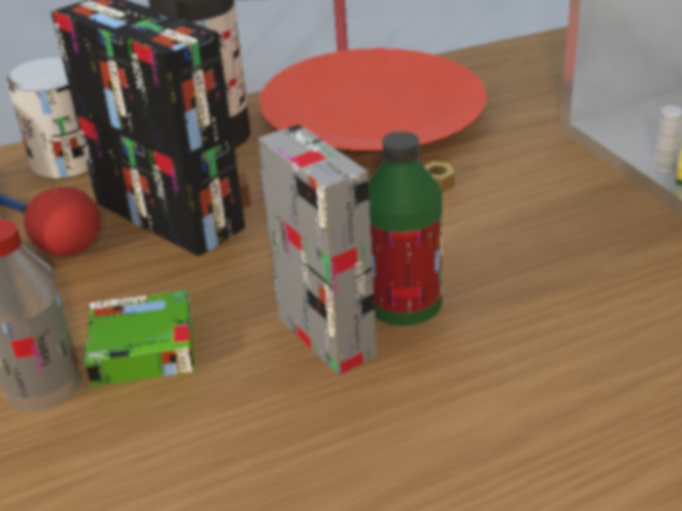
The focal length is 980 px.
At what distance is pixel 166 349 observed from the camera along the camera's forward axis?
801 millimetres

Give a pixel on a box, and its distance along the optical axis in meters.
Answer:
(152, 118), 0.887 meters

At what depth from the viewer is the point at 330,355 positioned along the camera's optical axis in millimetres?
800

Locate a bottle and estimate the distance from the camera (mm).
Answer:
(22, 321), 743 mm

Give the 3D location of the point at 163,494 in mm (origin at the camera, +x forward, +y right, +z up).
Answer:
(715, -125, -169)

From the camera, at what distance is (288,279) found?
815 mm

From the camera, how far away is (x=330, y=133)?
112.7 cm

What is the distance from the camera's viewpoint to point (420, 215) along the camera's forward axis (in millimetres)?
784

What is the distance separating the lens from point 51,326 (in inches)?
30.03

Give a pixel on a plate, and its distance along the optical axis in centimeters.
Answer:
(374, 96), 120.1 centimeters

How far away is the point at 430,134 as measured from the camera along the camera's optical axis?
1.09 m

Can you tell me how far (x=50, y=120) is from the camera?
1036 mm

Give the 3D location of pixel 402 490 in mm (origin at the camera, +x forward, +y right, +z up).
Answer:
(700, 44, -168)
